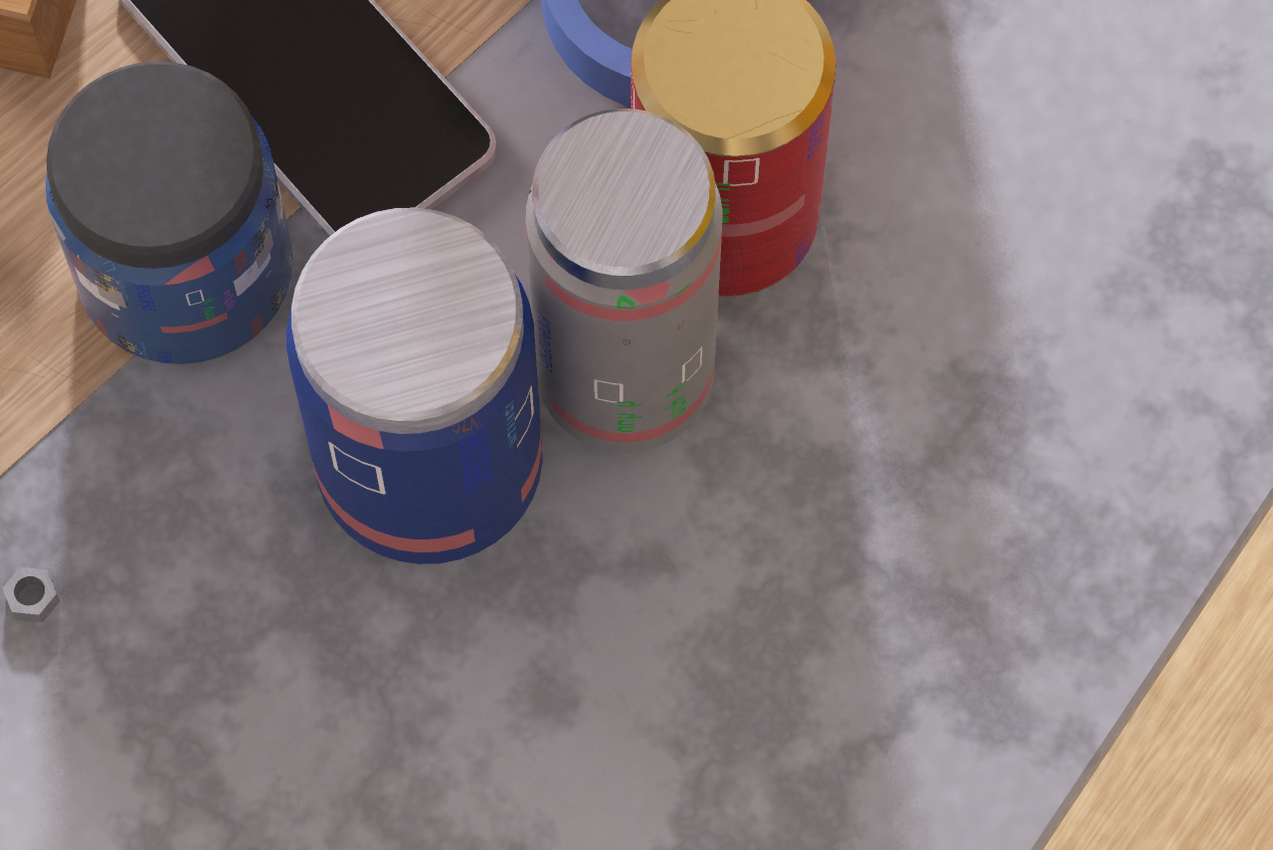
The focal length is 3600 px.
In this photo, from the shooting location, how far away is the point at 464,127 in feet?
4.182

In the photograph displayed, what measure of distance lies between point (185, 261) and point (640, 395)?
15.5 centimetres

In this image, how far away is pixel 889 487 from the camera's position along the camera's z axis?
4.053 ft

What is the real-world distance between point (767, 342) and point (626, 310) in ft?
0.478

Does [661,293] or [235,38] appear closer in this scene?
[661,293]

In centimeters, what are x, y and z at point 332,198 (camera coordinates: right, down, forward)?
(-10.7, -7.9, 126.5)

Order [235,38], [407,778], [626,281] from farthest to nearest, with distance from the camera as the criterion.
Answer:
[235,38], [407,778], [626,281]

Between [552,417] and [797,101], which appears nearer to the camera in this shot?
[797,101]

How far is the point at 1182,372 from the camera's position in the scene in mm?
1251

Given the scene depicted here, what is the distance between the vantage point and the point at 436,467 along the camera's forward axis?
3.721 ft

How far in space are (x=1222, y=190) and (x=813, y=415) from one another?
17.0 cm

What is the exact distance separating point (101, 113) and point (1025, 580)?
1.137 ft

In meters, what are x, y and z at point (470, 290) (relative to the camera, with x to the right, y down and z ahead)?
(-0.051, -0.042, 1.116)

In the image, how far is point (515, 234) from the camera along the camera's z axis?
127.0 centimetres

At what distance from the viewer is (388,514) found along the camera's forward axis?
3.858 ft

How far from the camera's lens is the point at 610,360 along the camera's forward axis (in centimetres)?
115.7

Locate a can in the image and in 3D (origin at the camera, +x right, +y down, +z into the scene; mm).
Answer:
(746, 118), at (35, -98, 1150)

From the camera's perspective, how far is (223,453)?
1240 millimetres
